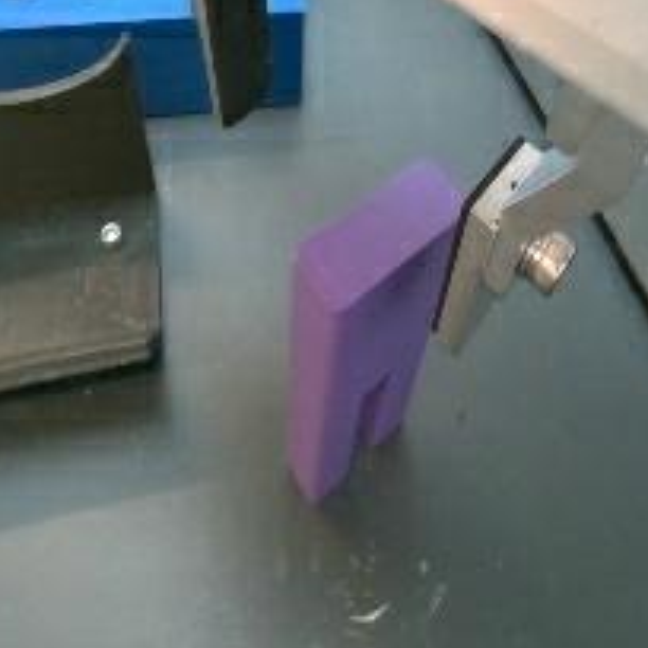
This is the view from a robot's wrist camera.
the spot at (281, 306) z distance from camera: 24.8 cm
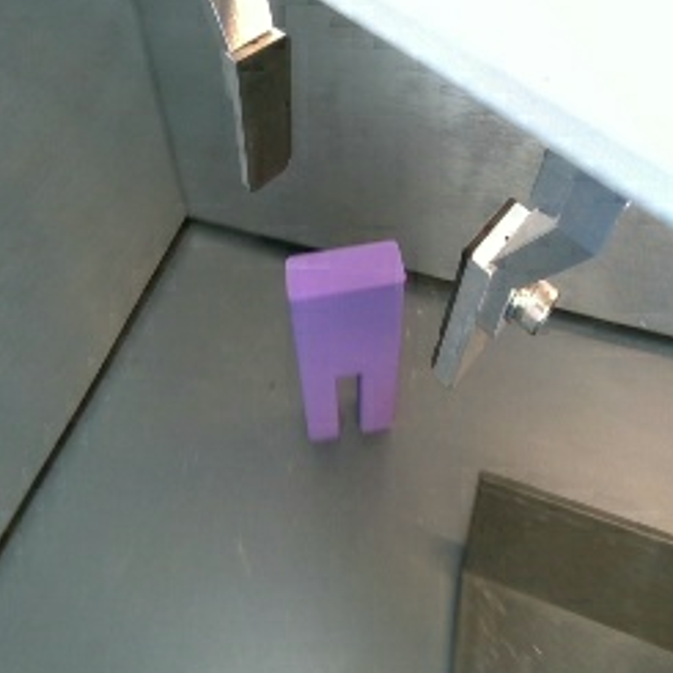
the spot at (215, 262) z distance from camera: 34.4 cm
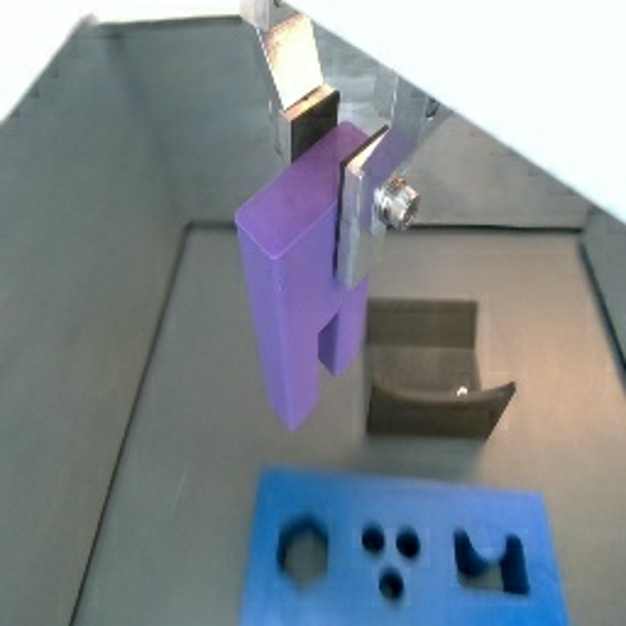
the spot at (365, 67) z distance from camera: 48.4 cm
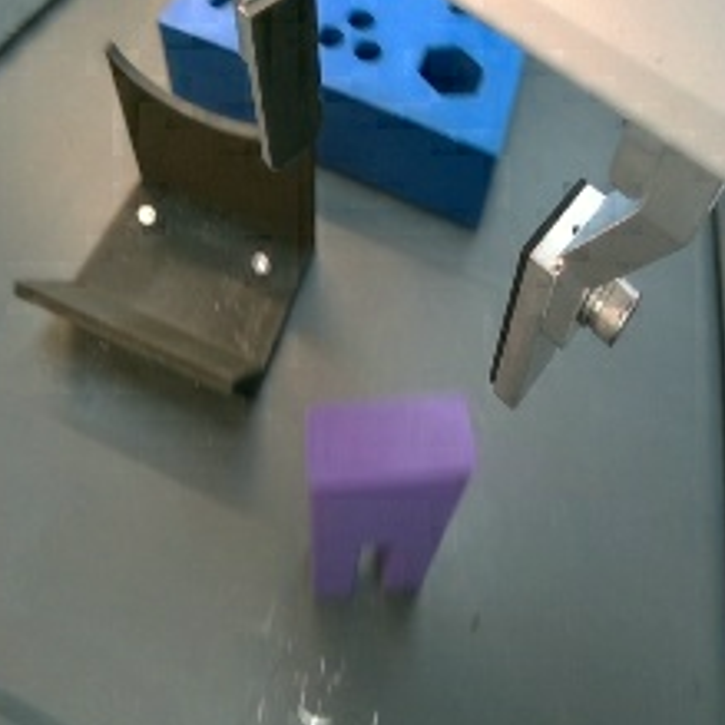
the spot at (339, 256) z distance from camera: 32.1 cm
